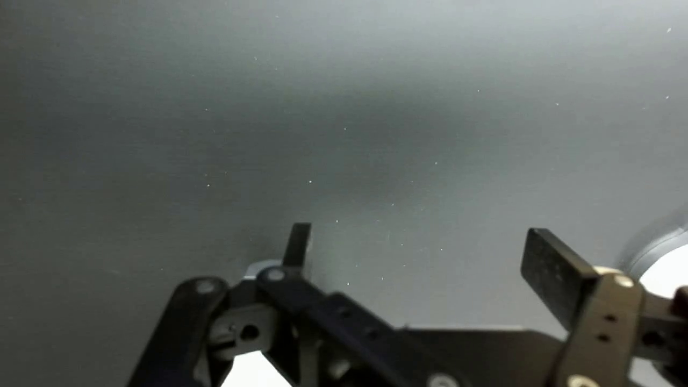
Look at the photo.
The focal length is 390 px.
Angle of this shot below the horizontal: 65°
